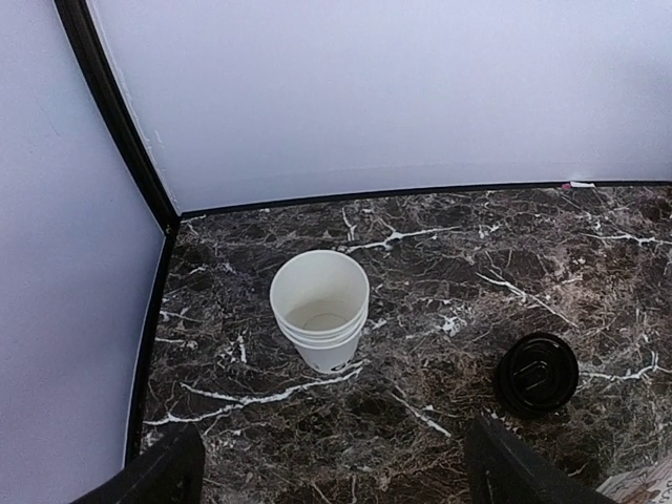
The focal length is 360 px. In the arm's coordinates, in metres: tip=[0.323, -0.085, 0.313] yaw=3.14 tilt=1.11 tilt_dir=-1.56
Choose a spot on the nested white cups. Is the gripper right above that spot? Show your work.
Nested white cups: at (320, 309)
Where the gripper would land: (344, 487)
Error right in the image ~ -0.019 m
Error up in the image ~ 0.166 m
Image right, in the arm's axes = (cos(yaw), sin(yaw)) = (cos(3.14), sin(3.14)) = (-1.000, 0.002)
Image up, in the arm's axes = (-sin(yaw), cos(yaw)) = (-0.002, -1.000)
Move = error right * image right + error up * image up = -0.019 * (-1.000, 0.002) + 0.166 * (-0.002, -1.000) = (0.019, -0.166) m
New position = tip + move = (0.323, -0.085) + (0.019, -0.166) = (0.342, -0.251) m
Distance to move = sqrt(0.019**2 + (-0.166)**2) = 0.167 m
Lined up (within 0.02 m)? 0.167 >= 0.02, so no
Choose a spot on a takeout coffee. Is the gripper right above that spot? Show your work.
Takeout coffee: at (536, 370)
Where the gripper would land: (344, 487)
Error right in the image ~ 0.216 m
Error up in the image ~ 0.098 m
Image right, in the arm's axes = (cos(yaw), sin(yaw)) = (cos(3.14), sin(3.14)) = (-1.000, 0.002)
Image up, in the arm's axes = (-sin(yaw), cos(yaw)) = (-0.002, -1.000)
Move = error right * image right + error up * image up = 0.216 * (-1.000, 0.002) + 0.098 * (-0.002, -1.000) = (-0.216, -0.098) m
New position = tip + move = (0.323, -0.085) + (-0.216, -0.098) = (0.107, -0.183) m
Distance to move = sqrt((-0.216)**2 + (-0.098)**2) = 0.237 m
Lined up (within 0.02 m)? 0.237 >= 0.02, so no
